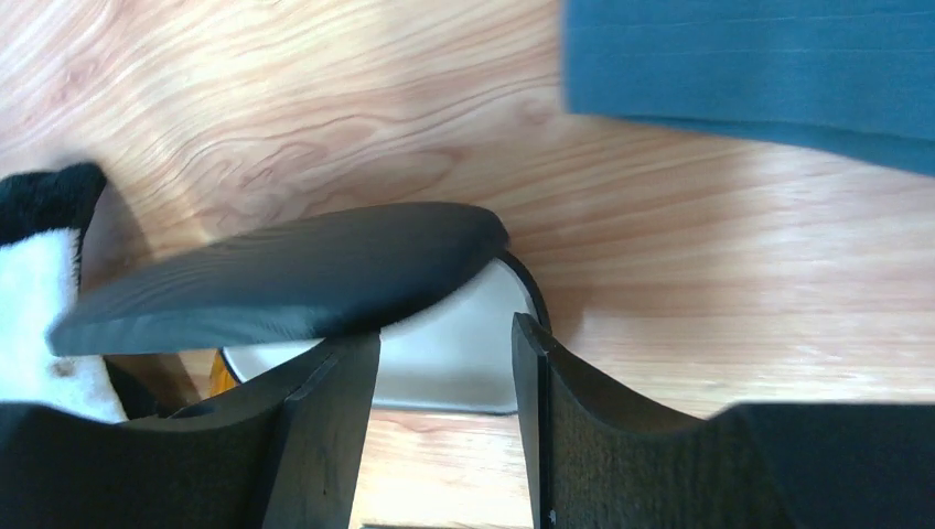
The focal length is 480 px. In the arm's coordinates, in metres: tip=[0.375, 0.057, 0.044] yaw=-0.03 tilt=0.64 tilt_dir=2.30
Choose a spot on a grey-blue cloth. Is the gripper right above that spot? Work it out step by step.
Grey-blue cloth: pixel (799, 72)
Spot straight below the gripper: (473, 296)
Offset right in the image ≈ 0.078 m
Offset up in the image ≈ 0.075 m
Image right, in the arm's axes = (cos(yaw), sin(yaw)) = (cos(-0.03), sin(-0.03)) = (1.000, -0.030)
Image up, in the arm's axes = (-sin(yaw), cos(yaw)) = (0.030, 1.000)
Move = offset right · image right + offset up · image up = 0.078 · (1.000, -0.030) + 0.075 · (0.030, 1.000) = (0.080, 0.073) m
Target = tip + move = (0.375, 0.057) + (0.080, 0.073) = (0.455, 0.130) m
Distance to move = √(0.080² + 0.073²) = 0.108 m
Lined up (within 0.02 m)? 0.108 ≥ 0.02, so no
